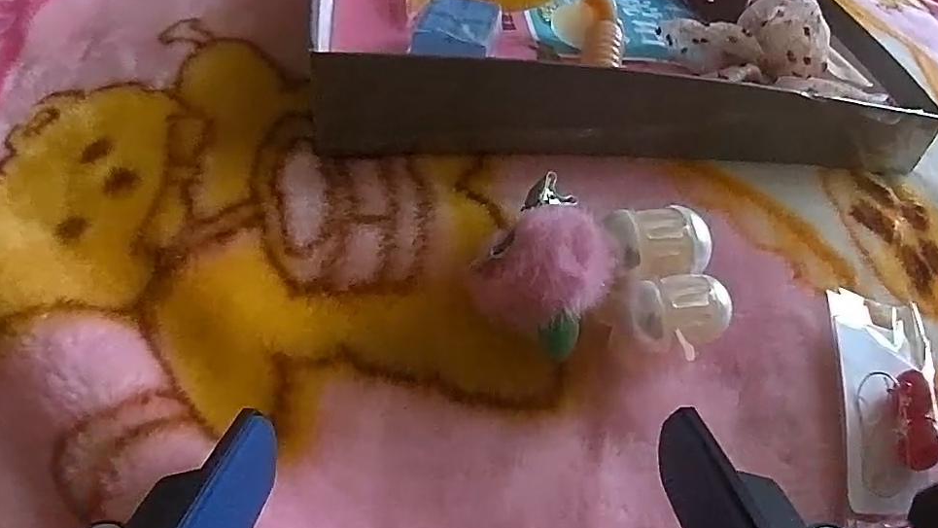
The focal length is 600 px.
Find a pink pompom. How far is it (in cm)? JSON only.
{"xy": [548, 268], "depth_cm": 14.2}
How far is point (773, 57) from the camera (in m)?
0.24
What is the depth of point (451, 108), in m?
0.19
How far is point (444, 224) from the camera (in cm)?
18.6
